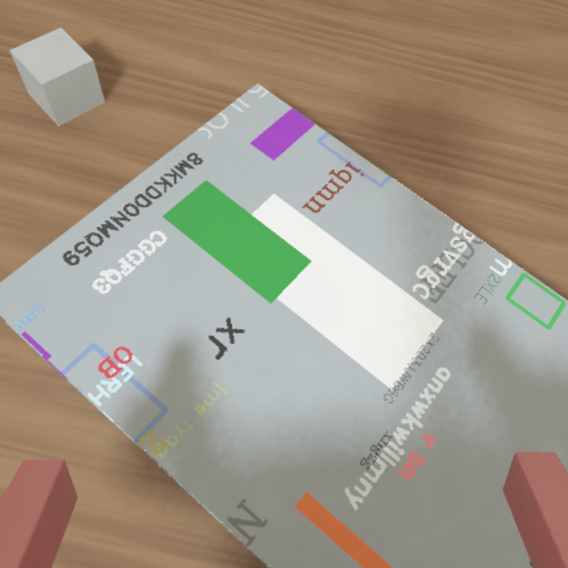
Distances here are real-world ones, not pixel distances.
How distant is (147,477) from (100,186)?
0.426 ft

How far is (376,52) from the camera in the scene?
303 mm

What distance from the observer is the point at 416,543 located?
169mm

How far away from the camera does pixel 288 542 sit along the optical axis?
0.166 metres

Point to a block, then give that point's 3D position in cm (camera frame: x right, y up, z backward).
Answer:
[59,76], at (-9.9, 9.1, -24.0)

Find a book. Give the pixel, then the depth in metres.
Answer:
[341,378], 0.191 metres

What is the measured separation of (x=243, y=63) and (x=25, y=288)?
0.553 feet

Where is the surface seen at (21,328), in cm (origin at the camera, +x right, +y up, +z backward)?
(-9.1, -1.5, -18.9)

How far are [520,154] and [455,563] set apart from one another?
205 millimetres

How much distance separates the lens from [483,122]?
287mm

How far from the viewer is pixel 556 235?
0.845 ft

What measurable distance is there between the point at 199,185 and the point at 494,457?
5.99 inches

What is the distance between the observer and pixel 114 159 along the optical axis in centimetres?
25.4

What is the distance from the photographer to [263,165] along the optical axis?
230 mm

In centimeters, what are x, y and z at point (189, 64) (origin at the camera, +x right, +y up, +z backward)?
(-5.0, 11.6, -28.6)

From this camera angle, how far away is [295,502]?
0.171 metres
